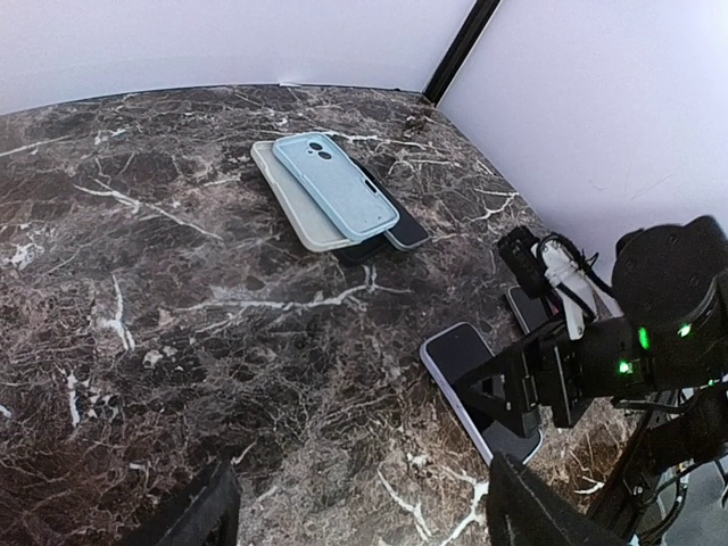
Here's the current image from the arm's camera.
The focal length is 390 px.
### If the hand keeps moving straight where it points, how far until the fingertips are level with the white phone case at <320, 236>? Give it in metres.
0.288 m

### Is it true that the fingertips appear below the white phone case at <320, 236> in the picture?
Yes

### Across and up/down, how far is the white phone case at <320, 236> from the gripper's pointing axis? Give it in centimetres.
Left 3.7 cm; down 2.9 cm

